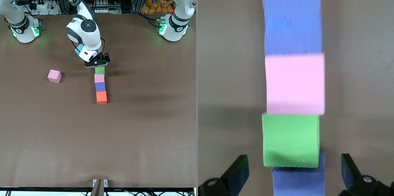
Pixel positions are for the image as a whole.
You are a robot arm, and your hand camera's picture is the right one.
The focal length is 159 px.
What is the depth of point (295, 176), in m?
0.17
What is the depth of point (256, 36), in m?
0.22
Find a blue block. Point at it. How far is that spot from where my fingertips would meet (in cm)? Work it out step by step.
Where the fingertips would meet: pixel (295, 156), depth ≈ 16.4 cm
Blue block: pixel (297, 181), depth ≈ 17.5 cm
Forward = object depth - fingertip depth = 17.5 - 16.4 = 1.1 cm
Right of the fingertips ≈ 0.2 cm
Down from the fingertips ≈ 3.3 cm
Distance = sqrt(forward^2 + right^2 + down^2) = sqrt(1.1^2 + 0.2^2 + 3.3^2) = 3.5 cm
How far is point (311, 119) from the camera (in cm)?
16.5
